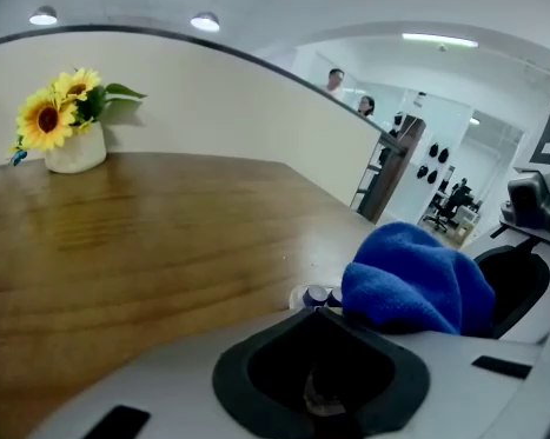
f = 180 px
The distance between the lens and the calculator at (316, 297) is 0.13 m.
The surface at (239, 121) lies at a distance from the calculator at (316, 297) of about 0.47 m.
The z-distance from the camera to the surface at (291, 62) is 2.47 m.
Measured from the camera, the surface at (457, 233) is 2.56 m away.
